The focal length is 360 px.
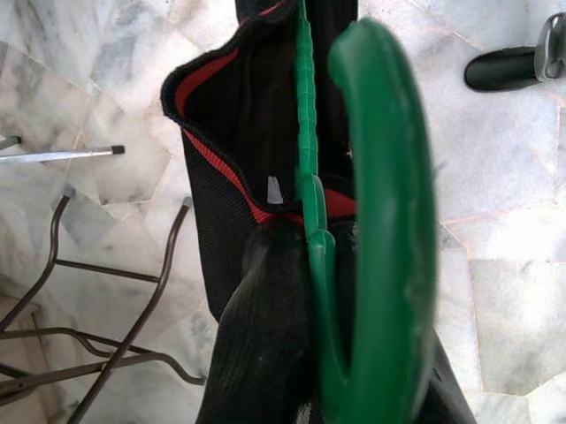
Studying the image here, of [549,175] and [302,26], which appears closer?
[302,26]

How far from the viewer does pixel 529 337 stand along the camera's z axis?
72.0cm

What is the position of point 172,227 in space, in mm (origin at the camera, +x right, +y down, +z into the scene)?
(-279, 40, 885)

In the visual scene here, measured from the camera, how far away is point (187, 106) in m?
0.090

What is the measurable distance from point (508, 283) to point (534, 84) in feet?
1.236

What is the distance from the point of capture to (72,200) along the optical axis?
1.095 meters

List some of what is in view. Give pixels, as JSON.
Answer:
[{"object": "green plastic hanger", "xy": [379, 221]}]

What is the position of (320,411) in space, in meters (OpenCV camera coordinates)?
(0.007, 0.038, 0.067)

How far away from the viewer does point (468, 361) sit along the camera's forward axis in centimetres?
78.0

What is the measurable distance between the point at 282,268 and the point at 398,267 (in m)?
0.021

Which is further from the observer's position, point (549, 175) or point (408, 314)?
point (549, 175)

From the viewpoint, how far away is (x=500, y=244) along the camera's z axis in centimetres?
69.6

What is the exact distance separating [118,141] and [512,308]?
1023 millimetres

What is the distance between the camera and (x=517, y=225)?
678mm

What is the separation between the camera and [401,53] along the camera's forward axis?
7.9cm

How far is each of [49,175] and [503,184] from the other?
4.028 feet

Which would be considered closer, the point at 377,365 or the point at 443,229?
the point at 377,365

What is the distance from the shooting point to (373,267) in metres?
0.068
